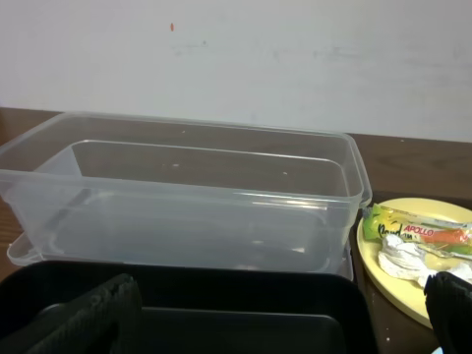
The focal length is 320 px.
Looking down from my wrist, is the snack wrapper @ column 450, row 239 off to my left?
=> no
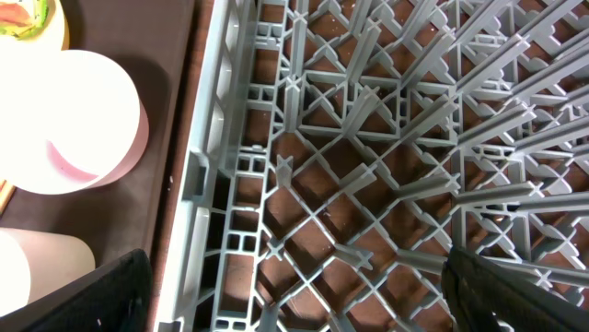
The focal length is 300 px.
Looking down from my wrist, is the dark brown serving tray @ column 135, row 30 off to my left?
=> yes
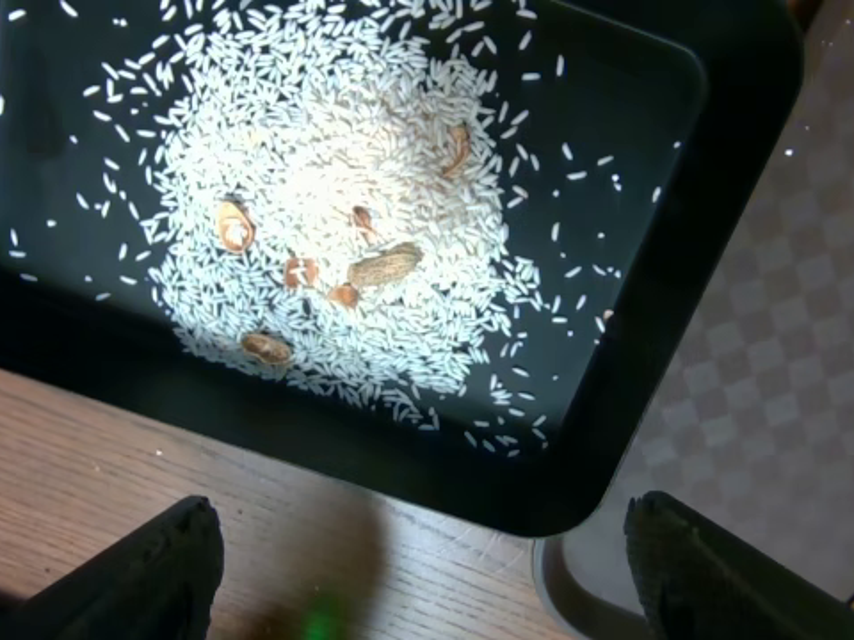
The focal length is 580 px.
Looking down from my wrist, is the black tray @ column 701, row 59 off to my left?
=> no
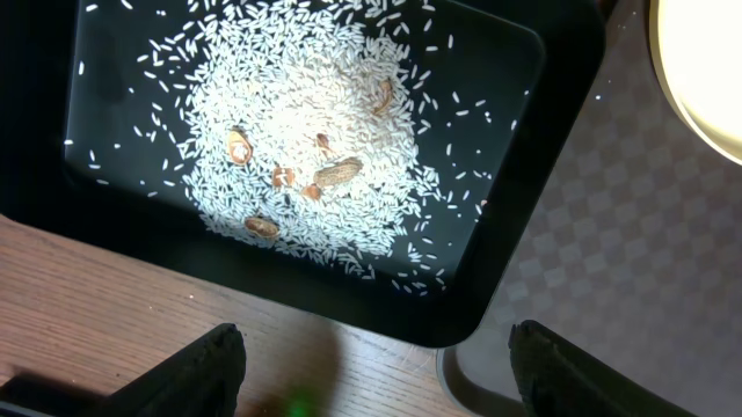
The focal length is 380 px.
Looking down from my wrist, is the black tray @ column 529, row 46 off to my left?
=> no
